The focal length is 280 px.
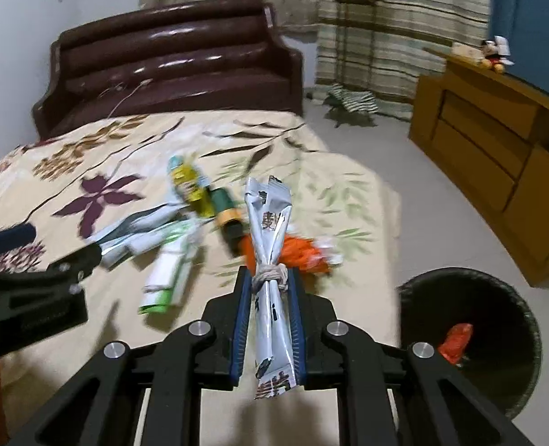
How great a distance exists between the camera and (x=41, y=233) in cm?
24.4

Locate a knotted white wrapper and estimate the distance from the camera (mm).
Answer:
(270,241), 129 mm

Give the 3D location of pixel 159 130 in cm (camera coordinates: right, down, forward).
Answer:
(-21.9, -17.4, 47.9)

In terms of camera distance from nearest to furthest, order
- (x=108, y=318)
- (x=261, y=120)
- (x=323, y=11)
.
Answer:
(x=108, y=318)
(x=261, y=120)
(x=323, y=11)

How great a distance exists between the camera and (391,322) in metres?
0.181

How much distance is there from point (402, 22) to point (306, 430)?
2.333 meters

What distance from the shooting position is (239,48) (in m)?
1.917

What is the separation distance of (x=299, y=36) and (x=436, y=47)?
1.188m

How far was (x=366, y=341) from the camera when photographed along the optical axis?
7.3cm

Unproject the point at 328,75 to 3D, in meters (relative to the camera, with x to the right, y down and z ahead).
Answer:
(0.461, -1.239, 2.084)

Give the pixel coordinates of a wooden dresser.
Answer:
(509, 169)

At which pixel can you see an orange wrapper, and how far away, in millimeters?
(455,342), 337 millimeters

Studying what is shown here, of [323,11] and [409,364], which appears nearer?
[409,364]

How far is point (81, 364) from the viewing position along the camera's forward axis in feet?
0.484

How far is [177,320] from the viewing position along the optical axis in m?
0.186

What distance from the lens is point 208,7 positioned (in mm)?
1680

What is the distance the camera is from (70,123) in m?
1.304

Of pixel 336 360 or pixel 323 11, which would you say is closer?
pixel 336 360

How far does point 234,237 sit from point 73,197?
0.243m

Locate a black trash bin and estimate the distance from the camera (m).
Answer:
(473, 322), 0.343 m

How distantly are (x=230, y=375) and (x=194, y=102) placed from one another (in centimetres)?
177.1
